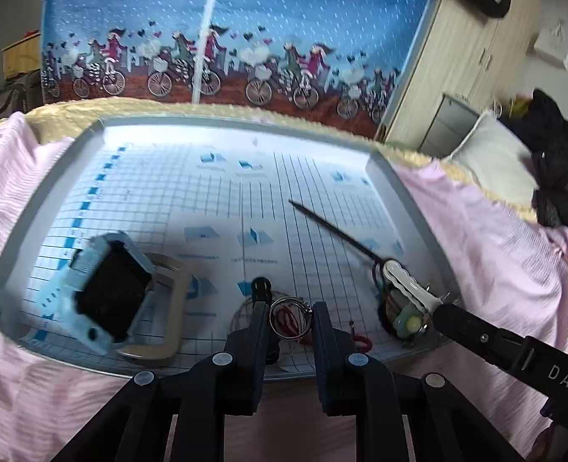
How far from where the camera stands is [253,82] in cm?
78.8

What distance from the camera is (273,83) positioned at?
0.799 m

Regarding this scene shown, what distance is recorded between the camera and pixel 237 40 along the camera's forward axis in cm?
66.6

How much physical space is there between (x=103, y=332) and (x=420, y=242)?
25.5 centimetres

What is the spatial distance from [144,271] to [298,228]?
0.137m

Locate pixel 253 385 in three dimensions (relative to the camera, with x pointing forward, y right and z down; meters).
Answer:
(0.066, -0.009, 0.046)

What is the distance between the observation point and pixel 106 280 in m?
0.086

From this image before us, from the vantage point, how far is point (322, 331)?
9.3 centimetres

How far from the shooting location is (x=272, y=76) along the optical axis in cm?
77.9

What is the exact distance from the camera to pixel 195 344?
5.33 inches

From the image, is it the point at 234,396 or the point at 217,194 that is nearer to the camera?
the point at 234,396

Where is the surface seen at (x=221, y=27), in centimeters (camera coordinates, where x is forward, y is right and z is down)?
(62.4, -20.4, -65.9)

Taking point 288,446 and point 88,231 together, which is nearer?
point 288,446

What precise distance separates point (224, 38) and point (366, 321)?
0.884m

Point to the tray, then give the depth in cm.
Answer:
[425,229], 22.4 cm

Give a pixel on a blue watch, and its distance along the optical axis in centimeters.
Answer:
[108,290], 8.5 centimeters

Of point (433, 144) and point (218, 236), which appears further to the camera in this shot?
point (433, 144)

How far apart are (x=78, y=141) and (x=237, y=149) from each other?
0.181 meters

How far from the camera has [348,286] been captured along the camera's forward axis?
0.188 metres

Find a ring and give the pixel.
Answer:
(288, 318)

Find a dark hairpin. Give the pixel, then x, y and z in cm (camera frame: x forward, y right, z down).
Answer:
(338, 232), at (22.0, 4.7, 0.1)
